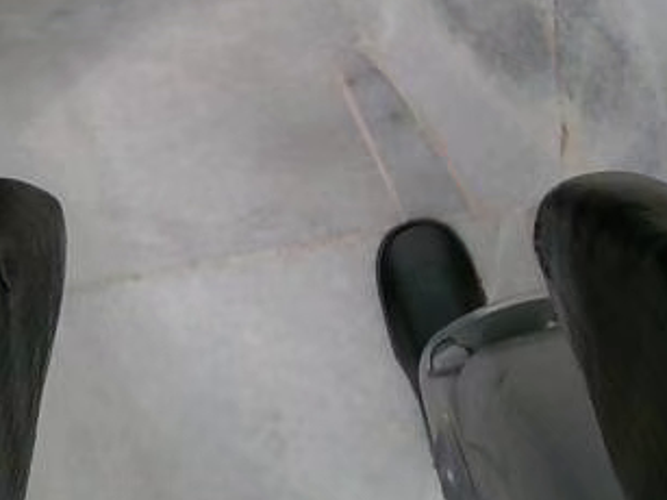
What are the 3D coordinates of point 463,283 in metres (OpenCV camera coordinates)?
(0.090, 0.022, 0.627)

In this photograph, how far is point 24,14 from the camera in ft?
2.117

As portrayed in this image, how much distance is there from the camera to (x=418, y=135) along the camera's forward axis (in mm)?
640

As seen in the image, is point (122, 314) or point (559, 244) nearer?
point (559, 244)

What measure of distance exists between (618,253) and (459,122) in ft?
1.839

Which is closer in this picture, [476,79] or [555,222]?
[555,222]

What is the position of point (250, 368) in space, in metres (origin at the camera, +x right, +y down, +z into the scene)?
(-0.063, 0.088, 0.672)

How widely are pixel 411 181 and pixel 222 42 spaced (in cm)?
17.4

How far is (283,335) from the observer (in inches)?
26.26

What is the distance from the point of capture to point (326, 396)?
2.201 feet

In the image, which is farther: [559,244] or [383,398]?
[383,398]

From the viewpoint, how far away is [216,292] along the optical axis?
2.186 ft

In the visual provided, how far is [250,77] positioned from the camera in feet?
2.100

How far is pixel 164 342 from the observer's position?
2.215 ft

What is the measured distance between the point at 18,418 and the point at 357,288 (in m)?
0.580

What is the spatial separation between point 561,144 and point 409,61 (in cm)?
12.3

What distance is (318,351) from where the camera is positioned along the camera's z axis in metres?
0.667

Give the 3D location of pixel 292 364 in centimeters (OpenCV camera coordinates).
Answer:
(-3.2, 8.4, 67.0)

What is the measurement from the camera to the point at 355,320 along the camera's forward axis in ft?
2.170

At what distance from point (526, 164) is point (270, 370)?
0.797 ft

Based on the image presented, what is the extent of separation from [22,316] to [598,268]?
57mm
